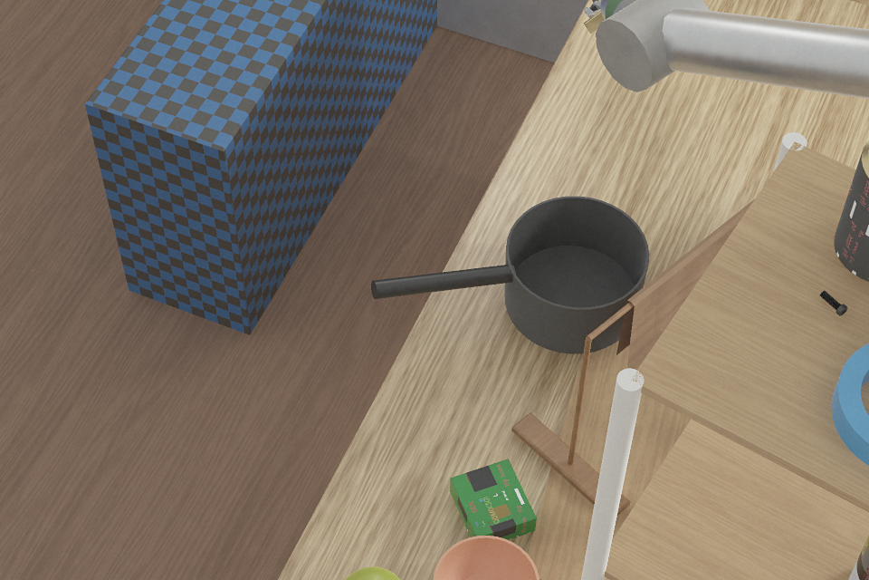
In the real scene, the bolt at [834, 304] and the pot at [559, 270] are separated by 0.81 m, point to point.
Between the pot at [559, 270] and the bolt at [834, 304], the one closer to the camera is the bolt.
A string stretched from the box at [492, 502] to point [527, 308] would measure 0.25 m.
For point [24, 415] versus point [527, 308], the deeper object is point [24, 415].
In camera coordinates, the box at [492, 502] has a depth of 1.84 m.
Comparing point [267, 380] and point [480, 552], the smaller distance from the camera belongs to point [480, 552].
